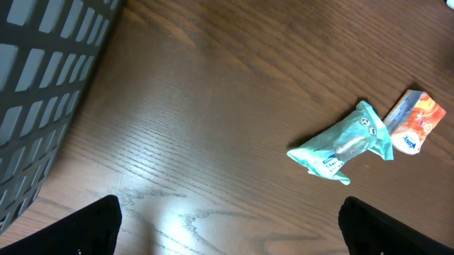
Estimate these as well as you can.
The axial distance from the jaws to the orange packet @ 416,113 is 21.0 cm.
Looking through the camera, the green packet @ 358,134 is about 28.1 cm away.
The side of the gripper that the green packet @ 358,134 is on is the right.
The off-center distance of the orange packet @ 416,113 from the gripper centerline is 25.0 cm right.
